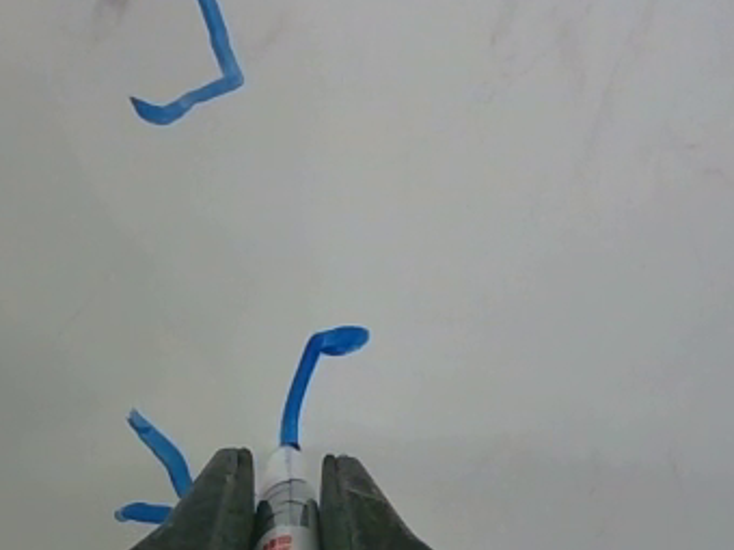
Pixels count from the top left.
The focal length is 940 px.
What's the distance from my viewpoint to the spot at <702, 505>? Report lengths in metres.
The distance between the lens and the spot at <702, 505> is 0.24 m.
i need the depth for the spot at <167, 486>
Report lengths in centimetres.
From the viewpoint of this photo, the spot at <167, 486> is 17 cm away.
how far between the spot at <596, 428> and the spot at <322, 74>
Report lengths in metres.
Straight-line distance, the spot at <596, 428> to the spot at <322, 74>: 0.10 m.
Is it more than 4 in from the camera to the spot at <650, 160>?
yes
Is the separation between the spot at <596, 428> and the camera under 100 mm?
no
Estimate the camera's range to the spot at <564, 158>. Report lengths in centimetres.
The distance between the lens and the spot at <564, 158> is 19 cm.
